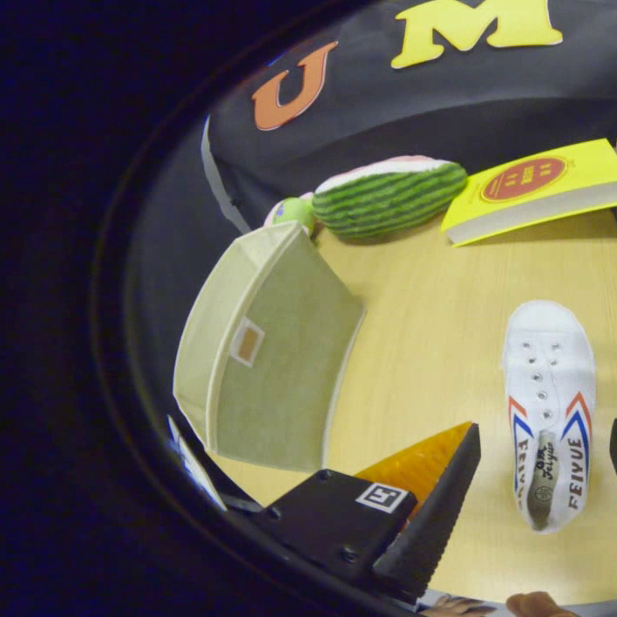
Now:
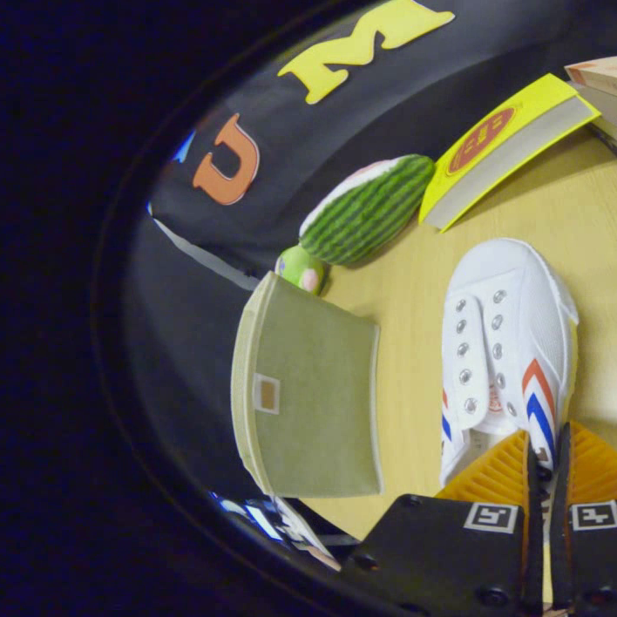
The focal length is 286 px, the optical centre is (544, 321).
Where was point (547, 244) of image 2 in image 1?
[548, 292]
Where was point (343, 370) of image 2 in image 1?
[323, 343]
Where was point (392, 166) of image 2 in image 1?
[436, 167]
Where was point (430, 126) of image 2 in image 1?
[474, 139]
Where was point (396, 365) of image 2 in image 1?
[375, 353]
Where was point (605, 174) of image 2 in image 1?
[610, 249]
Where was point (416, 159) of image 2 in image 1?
[457, 170]
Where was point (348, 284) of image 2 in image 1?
[337, 255]
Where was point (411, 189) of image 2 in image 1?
[442, 195]
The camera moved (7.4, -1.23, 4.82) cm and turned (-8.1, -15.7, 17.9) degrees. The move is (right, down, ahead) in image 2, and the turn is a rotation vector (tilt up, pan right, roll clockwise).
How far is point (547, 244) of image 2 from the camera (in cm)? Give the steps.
In image 1: (548, 292)
Lens distortion: too large to triangulate
Estimated depth ≈ 28.5 cm
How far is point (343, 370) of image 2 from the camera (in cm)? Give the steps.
In image 1: (323, 343)
Lens distortion: too large to triangulate
Estimated depth ≈ 26.9 cm
